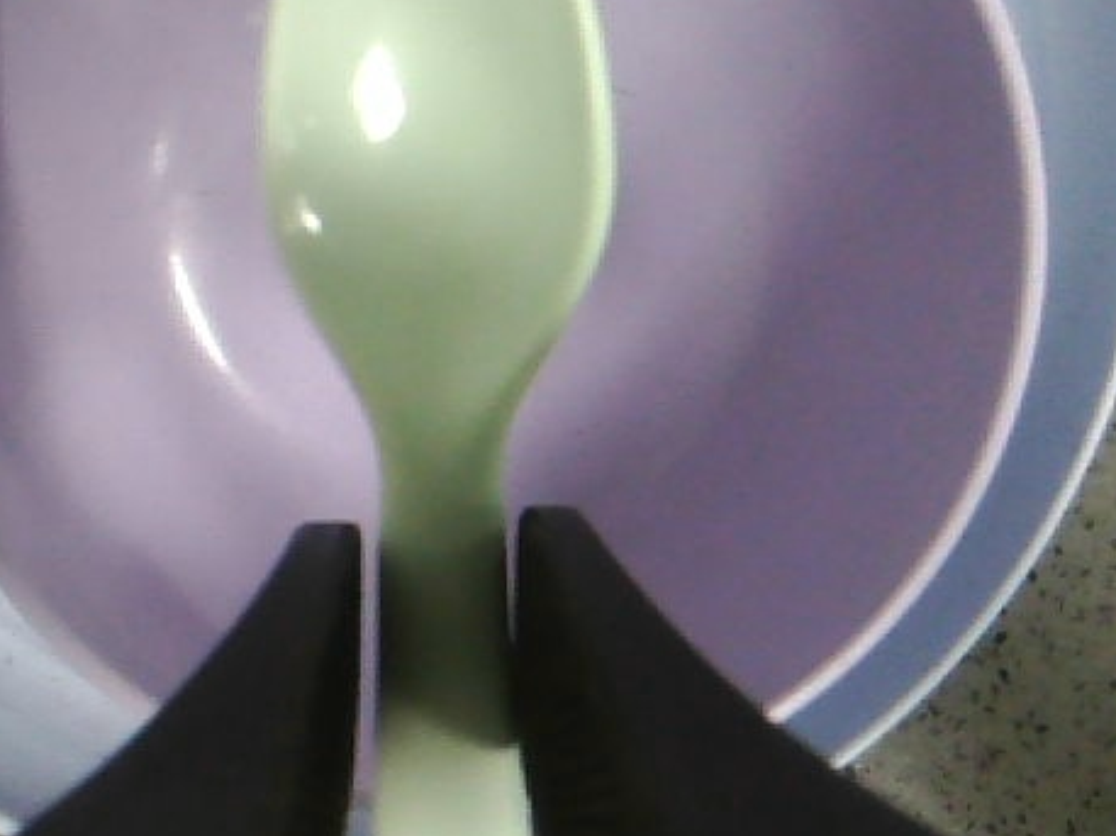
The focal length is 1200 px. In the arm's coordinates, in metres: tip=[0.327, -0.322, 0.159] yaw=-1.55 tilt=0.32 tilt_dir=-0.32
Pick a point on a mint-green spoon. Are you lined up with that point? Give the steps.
Mint-green spoon: at (437, 174)
Where the gripper would land: (438, 589)
Gap right in the picture ≈ 0.000 m
Gap up in the picture ≈ 0.042 m
Picture right, in the arm's axes = (cos(yaw), sin(yaw)) = (cos(-1.55), sin(-1.55)) = (0.021, -1.000)
Picture up, in the arm's axes = (-sin(yaw), cos(yaw)) = (1.000, 0.021)
Move = gap right * picture right + gap up * picture up = 0.000 * (0.021, -1.000) + 0.042 * (1.000, 0.021) = (0.042, 0.001) m
Target = tip + move = (0.327, -0.322) + (0.042, 0.001) = (0.369, -0.321) m
Distance to move = sqrt(0.042^2 + 0.001^2) = 0.042 m
Lined up (within 0.02 m)? 0.042 >= 0.02, so no
